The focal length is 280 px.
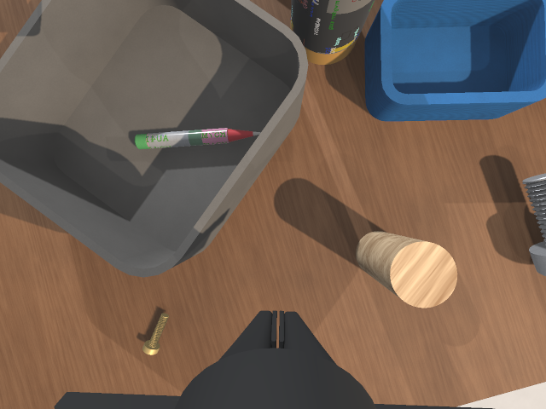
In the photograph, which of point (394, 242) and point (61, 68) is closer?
point (394, 242)

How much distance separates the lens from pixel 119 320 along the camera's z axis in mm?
215

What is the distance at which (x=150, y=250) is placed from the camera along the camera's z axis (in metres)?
0.190

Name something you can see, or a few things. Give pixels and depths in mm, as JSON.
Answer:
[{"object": "bin", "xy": [144, 86], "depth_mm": 214}, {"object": "tray", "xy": [455, 59], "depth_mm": 206}, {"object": "cylinder", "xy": [409, 267], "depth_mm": 143}, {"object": "pen", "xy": [190, 138], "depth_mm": 201}, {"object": "bolt", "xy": [153, 342], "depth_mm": 205}]

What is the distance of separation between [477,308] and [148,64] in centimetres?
30.5

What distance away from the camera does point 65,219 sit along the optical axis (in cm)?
15.6

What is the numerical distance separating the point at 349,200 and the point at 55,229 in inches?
8.92

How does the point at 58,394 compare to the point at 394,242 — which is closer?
the point at 394,242

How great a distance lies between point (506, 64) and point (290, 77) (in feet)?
0.521

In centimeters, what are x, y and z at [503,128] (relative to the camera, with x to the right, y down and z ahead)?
(17.0, -5.6, 20.8)

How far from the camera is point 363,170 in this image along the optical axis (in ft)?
0.690

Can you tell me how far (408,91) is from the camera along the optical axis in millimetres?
207

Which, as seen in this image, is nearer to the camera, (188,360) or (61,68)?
(61,68)

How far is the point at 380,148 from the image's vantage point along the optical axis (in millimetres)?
210

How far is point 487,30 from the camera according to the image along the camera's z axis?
0.206m

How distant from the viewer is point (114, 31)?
0.203 meters

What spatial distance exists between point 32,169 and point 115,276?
9.2 centimetres

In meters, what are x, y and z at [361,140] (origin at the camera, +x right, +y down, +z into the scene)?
(0.066, -0.048, 0.211)
